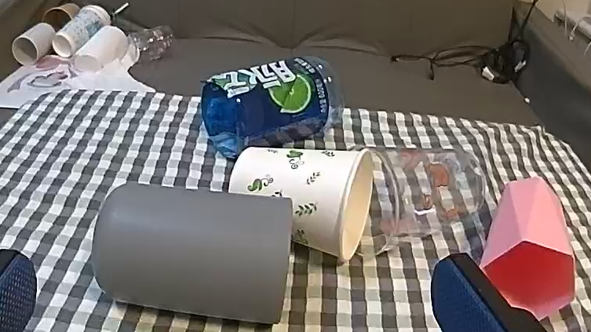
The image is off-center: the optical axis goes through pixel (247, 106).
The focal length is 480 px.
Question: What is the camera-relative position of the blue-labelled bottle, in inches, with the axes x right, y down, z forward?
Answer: (1.5, -0.5, 15.3)

